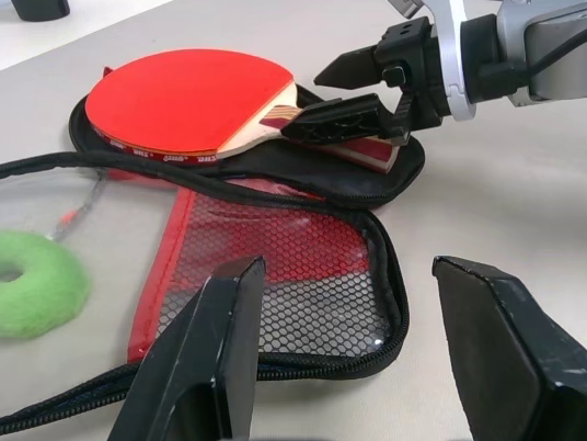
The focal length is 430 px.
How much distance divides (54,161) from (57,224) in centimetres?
5.0

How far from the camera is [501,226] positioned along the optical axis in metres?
0.252

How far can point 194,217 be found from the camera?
0.843ft

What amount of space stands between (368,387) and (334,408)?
0.017 m

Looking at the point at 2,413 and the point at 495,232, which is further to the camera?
the point at 495,232

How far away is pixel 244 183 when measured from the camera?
0.271 m

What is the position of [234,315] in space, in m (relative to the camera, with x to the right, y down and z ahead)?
(-0.009, 0.015, 0.070)

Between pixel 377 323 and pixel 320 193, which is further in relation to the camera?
pixel 320 193

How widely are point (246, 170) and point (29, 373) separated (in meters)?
0.160

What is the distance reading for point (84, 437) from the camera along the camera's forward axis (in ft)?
0.540

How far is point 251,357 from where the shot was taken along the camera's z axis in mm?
80

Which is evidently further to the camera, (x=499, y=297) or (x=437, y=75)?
(x=437, y=75)

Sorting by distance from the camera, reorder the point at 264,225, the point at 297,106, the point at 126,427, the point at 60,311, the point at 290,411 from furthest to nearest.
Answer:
the point at 297,106
the point at 264,225
the point at 60,311
the point at 290,411
the point at 126,427

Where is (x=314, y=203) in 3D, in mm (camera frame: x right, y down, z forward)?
(13, -10, 259)

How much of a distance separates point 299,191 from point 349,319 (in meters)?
0.096

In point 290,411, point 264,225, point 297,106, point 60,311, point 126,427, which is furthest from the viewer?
point 297,106

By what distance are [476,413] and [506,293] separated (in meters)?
0.024

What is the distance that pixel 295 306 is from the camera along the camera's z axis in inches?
8.12

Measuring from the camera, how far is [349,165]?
0.291m

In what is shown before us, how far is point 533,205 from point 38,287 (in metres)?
0.283

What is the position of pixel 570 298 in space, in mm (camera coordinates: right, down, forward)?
(140, 40, 210)

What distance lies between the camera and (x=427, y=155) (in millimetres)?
313

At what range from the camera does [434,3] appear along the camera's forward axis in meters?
0.230
